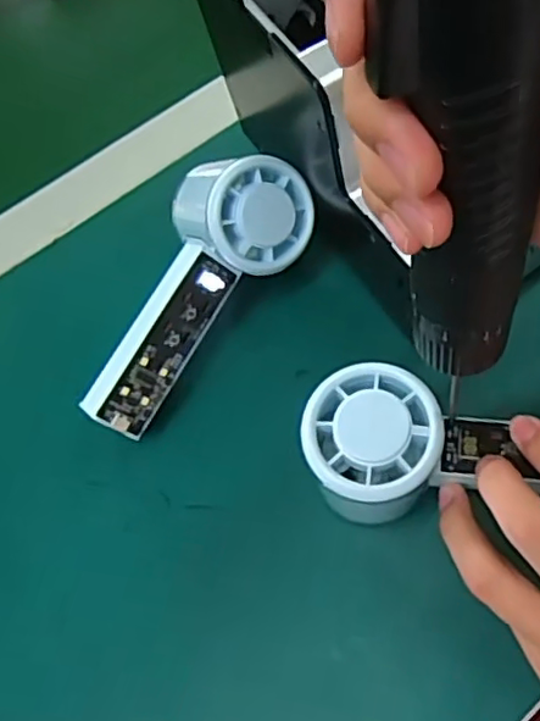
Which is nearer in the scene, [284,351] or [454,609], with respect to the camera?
[454,609]

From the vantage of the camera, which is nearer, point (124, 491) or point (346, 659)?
point (346, 659)

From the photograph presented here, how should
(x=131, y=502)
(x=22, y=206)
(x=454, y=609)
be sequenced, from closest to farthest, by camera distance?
1. (x=454, y=609)
2. (x=131, y=502)
3. (x=22, y=206)

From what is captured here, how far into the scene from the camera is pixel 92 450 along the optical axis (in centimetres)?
38.7

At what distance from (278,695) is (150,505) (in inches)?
4.08

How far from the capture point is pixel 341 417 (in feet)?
0.99

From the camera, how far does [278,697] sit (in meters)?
0.33

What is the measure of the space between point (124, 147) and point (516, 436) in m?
0.30

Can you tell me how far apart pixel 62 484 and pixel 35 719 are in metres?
0.10

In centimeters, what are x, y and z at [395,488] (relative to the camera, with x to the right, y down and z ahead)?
(5.1, 4.9, 28.8)

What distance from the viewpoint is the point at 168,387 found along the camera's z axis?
1.212 feet

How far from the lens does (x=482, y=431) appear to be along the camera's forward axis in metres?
0.31

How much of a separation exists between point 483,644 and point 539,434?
0.309 ft

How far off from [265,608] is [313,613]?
0.073 ft

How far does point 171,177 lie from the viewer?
44.4 centimetres

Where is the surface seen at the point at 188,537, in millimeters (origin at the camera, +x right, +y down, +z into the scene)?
(-35, 81, 361)

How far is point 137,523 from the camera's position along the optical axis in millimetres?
368

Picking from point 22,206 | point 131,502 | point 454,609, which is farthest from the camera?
point 22,206

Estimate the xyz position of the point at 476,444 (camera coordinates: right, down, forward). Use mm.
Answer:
(88, 35, 301)

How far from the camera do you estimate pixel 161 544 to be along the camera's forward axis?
0.36 metres

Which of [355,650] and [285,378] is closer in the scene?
[355,650]

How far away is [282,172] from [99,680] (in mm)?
245

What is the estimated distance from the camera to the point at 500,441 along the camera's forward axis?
12.03 inches
